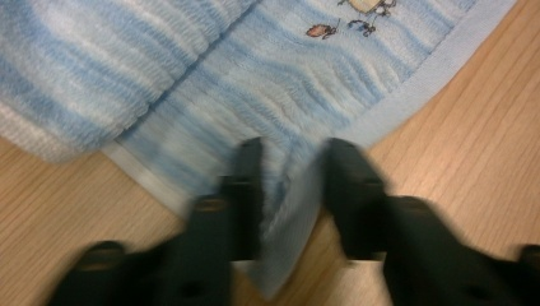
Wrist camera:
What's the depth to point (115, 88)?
4.5 in
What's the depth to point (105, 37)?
4.5 in
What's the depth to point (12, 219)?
4.4 in
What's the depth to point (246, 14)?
4.6 in
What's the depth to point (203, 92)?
4.2 in
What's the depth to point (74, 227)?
4.4 in
